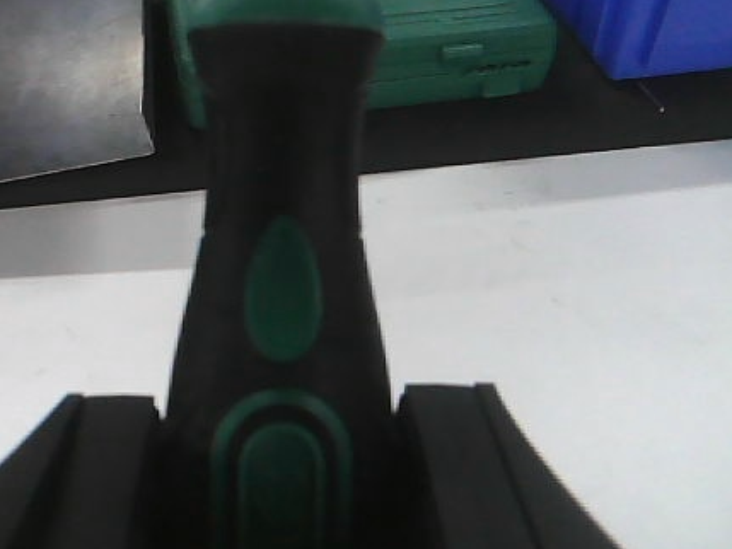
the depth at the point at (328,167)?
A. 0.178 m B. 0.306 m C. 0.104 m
C
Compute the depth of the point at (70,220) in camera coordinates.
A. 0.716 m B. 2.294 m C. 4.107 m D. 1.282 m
A
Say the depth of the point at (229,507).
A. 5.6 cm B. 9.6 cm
B
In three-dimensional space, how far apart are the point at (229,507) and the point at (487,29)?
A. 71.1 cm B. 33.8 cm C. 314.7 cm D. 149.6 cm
A
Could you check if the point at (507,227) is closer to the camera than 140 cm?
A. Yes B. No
A
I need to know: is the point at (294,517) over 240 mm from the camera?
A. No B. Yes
A
